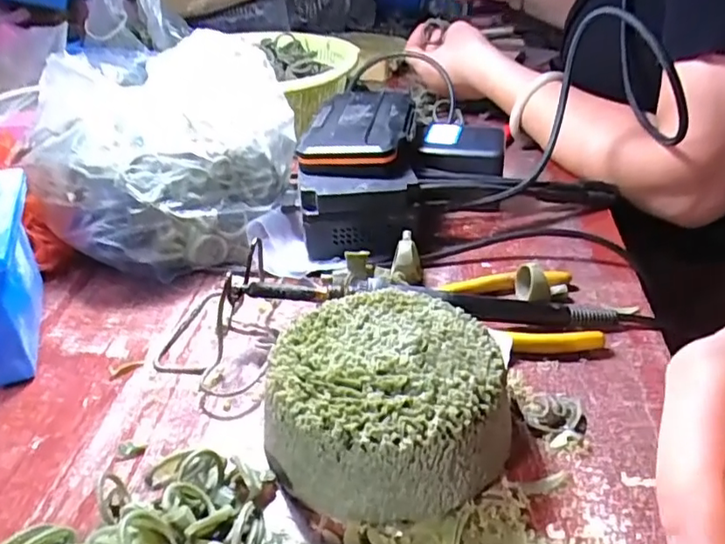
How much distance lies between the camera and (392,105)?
443 millimetres

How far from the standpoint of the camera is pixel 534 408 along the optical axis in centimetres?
28.1

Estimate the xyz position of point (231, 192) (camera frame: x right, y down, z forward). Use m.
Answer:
(-0.089, -0.054, 0.400)

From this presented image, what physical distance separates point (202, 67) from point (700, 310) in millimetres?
541

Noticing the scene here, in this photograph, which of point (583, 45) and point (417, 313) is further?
point (583, 45)

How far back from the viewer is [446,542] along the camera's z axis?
0.723 feet

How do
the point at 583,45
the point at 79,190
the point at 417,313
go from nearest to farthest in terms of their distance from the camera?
the point at 417,313 < the point at 79,190 < the point at 583,45

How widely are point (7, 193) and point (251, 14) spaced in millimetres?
607

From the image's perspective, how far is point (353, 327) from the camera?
26.9 cm

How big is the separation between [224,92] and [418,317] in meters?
0.283

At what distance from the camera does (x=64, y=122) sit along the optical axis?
16.21 inches

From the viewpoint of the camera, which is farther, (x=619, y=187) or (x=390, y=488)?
(x=619, y=187)

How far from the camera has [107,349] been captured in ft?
1.101

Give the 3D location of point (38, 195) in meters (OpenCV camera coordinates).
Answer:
(-0.217, -0.051, 0.395)

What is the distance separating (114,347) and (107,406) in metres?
0.048

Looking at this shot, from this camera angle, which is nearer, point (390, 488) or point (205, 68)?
point (390, 488)

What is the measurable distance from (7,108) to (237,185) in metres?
0.332

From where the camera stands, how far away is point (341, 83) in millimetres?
572

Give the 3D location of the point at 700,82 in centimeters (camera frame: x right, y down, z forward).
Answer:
(22.8, -12.8, 39.7)

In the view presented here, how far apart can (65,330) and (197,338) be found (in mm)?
83

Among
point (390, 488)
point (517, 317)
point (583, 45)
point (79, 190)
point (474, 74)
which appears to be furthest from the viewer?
point (474, 74)

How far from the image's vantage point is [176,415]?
28.9cm

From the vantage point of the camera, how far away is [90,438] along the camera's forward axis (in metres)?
0.279
